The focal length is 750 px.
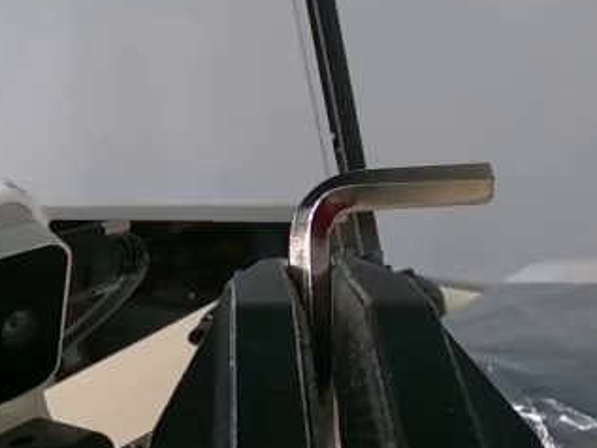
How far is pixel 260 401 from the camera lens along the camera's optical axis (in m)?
0.065

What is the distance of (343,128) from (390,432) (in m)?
1.070

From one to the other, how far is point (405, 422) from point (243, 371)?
1.5 centimetres

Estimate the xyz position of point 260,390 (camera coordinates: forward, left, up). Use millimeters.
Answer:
(66, 3, -15)

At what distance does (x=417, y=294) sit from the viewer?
82 millimetres

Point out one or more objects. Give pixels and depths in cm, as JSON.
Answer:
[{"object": "loose hex key", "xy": [366, 202], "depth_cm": 10.0}]

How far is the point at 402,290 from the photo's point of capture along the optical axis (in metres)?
0.082

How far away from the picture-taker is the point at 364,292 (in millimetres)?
81

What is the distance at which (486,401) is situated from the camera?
0.070 m

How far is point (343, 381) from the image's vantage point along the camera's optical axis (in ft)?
0.274

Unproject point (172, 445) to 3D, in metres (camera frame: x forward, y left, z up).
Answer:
(0.064, 0.011, -0.019)

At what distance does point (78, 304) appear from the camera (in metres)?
0.181

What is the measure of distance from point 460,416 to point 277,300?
0.075 ft

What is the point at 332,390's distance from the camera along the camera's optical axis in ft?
0.290
